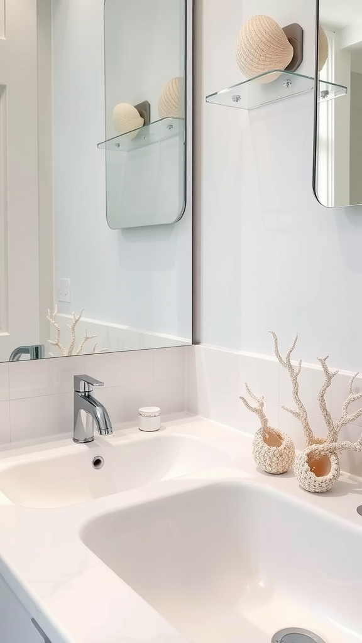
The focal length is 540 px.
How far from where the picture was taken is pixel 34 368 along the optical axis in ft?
4.12

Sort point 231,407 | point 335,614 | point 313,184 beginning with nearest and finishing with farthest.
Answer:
point 335,614 < point 313,184 < point 231,407

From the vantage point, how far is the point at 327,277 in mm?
1104

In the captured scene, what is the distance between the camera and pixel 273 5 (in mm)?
1196

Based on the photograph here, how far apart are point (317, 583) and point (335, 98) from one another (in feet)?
2.89

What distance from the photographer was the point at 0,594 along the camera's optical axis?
83cm

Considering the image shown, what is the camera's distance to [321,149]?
1.06m

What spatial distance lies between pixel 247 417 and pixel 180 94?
2.92 feet

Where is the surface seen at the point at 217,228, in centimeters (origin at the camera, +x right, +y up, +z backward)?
(10, 24, -141)

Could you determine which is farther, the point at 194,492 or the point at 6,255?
the point at 6,255

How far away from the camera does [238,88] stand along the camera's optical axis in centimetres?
122

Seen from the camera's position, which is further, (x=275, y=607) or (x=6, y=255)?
(x=6, y=255)

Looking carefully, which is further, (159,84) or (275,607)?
(159,84)

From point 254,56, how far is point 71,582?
105 cm

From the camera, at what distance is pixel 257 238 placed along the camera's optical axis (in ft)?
4.19

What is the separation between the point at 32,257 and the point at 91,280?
162 mm

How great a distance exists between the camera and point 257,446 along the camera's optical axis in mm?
1080

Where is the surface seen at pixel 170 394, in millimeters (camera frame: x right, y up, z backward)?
(-30, -201, -1497)

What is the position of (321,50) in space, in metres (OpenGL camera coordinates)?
(0.27, 0.52, -1.04)

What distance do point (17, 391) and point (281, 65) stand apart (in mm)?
917

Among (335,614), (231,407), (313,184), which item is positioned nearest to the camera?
(335,614)

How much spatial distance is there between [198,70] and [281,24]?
1.13 ft

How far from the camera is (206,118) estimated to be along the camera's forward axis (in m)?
1.44
